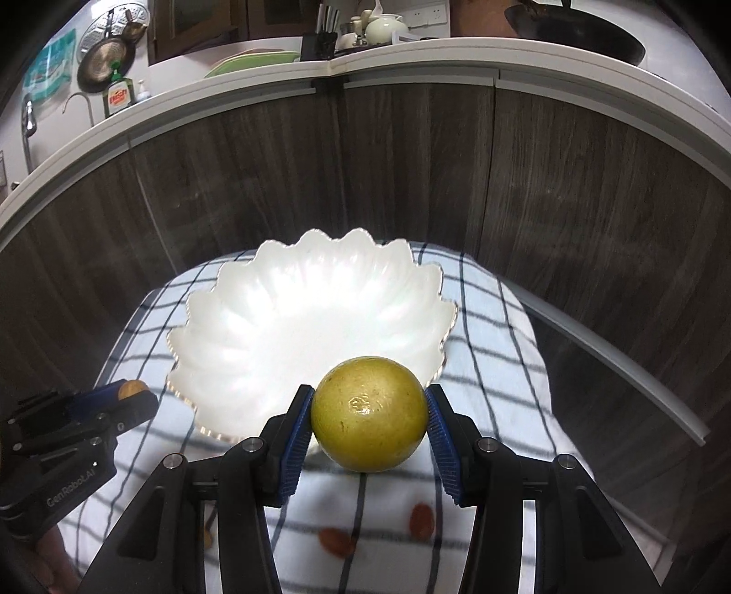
larger camera distance pixel column 358, row 306 or pixel column 417, row 138 = pixel column 417, row 138
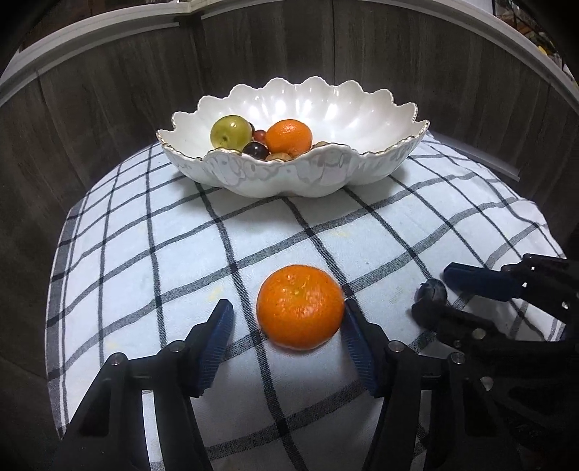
larger camera distance the white scalloped bowl at column 290, row 174 or the orange at column 300, row 307 = the white scalloped bowl
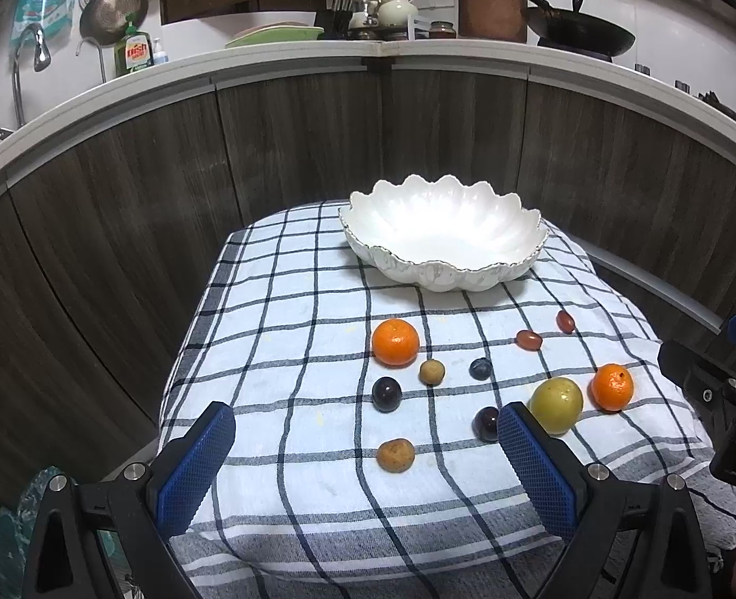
larger camera distance pixel column 557, row 401 or the checked cloth at column 287, row 334 = the checked cloth at column 287, row 334
